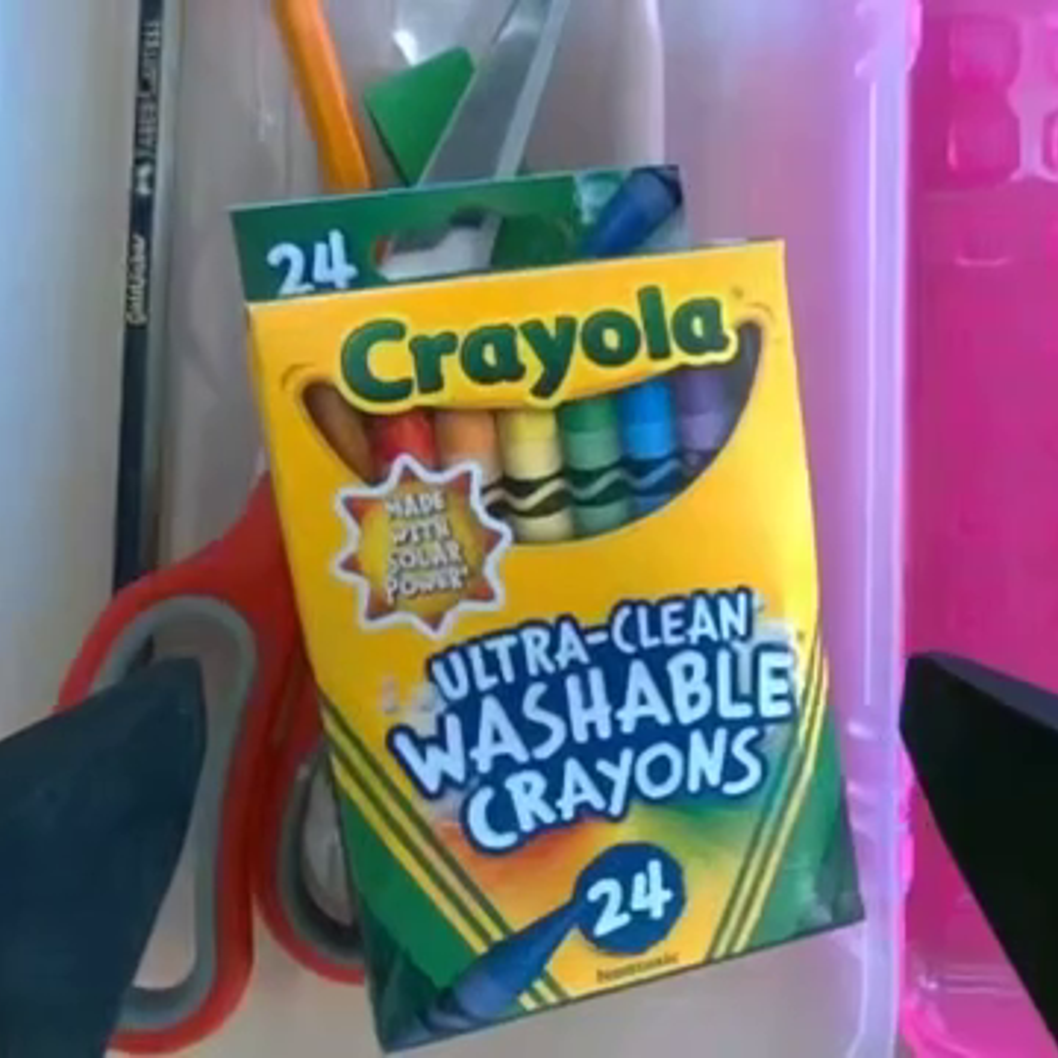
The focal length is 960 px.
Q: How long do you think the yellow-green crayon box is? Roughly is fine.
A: 0.09 m
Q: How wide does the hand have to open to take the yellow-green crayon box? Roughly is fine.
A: 0.07 m
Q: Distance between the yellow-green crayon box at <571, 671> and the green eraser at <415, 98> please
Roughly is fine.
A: 0.10 m
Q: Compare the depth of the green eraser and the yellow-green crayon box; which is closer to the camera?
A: the yellow-green crayon box
